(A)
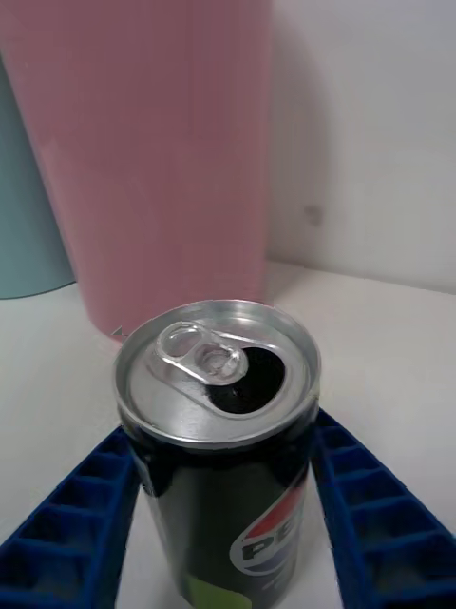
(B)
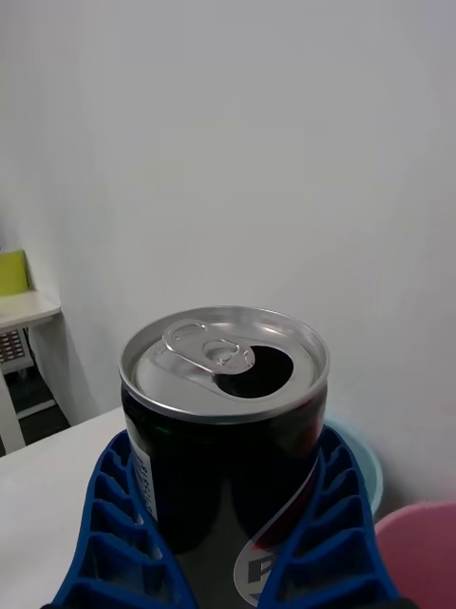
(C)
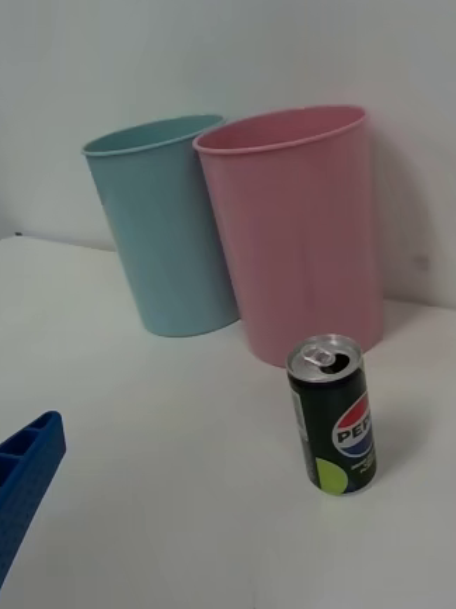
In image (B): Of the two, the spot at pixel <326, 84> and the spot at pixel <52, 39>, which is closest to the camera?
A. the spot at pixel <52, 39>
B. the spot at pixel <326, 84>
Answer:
B
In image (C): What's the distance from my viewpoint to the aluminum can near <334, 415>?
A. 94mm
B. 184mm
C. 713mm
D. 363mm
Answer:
D
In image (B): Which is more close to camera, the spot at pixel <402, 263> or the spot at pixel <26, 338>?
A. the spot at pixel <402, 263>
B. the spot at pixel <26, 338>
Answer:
A
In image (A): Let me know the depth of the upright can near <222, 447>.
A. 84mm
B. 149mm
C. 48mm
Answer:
A
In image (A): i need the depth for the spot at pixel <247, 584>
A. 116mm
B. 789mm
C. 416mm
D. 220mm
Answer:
A
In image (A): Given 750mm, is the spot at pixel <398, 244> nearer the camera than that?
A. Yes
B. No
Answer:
A
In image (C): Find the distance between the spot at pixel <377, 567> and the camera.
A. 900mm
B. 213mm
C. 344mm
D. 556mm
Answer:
C
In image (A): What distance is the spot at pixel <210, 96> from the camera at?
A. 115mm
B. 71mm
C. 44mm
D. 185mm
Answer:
D
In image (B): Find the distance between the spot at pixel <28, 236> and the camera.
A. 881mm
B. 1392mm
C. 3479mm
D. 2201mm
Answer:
B
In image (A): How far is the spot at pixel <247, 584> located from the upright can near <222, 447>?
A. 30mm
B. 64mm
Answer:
B
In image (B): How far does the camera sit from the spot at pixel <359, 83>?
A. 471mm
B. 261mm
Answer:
B
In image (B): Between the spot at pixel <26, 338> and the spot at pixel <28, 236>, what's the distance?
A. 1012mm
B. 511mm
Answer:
A
